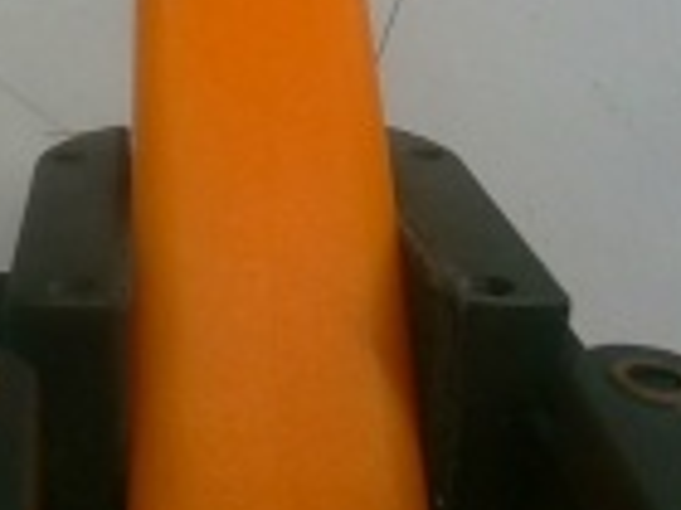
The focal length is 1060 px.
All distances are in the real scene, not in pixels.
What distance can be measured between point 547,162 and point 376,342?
0.156 meters

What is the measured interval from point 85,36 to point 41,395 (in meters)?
0.169

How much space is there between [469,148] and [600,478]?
0.167 meters

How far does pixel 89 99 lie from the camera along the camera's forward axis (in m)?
0.223

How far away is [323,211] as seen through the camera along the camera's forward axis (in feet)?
0.296

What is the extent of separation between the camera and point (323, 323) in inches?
3.37

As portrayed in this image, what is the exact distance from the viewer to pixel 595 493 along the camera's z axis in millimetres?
72

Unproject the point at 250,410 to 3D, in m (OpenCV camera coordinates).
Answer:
(-0.007, 0.012, 0.081)

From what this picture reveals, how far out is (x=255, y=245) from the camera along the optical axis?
0.088m

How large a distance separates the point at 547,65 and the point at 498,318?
179 millimetres

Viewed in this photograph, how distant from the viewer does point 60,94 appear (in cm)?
22.2

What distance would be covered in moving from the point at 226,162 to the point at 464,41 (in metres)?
0.167

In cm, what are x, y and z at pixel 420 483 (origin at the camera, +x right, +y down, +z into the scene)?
(0.6, 1.7, 8.4)

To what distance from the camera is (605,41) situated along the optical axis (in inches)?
10.03

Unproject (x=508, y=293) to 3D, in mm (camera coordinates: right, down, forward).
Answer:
(12, 3, 83)

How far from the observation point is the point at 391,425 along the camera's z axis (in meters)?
0.083

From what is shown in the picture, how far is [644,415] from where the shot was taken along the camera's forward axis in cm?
7.3
